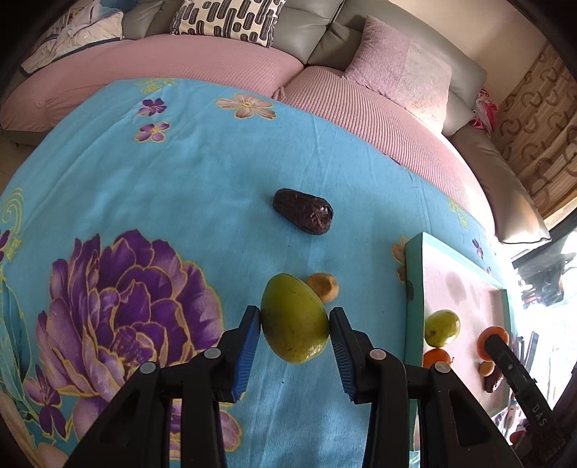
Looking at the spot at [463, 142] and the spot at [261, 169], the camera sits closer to the spot at [261, 169].
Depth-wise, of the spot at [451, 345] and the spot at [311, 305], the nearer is the spot at [311, 305].
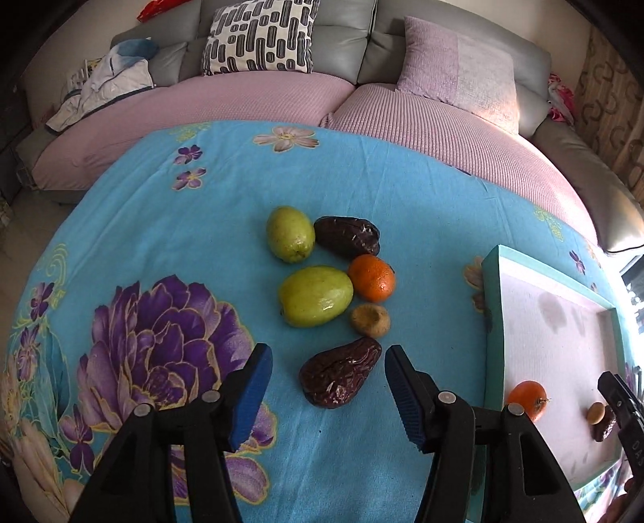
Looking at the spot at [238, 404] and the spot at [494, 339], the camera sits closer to the spot at [238, 404].
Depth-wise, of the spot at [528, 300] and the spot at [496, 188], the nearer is the spot at [528, 300].
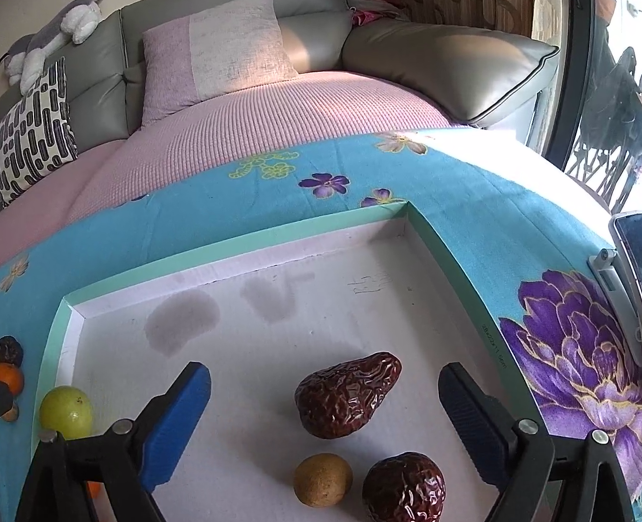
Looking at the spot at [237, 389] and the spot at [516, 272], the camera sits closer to the spot at [237, 389].
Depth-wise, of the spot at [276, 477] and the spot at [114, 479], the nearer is the spot at [114, 479].
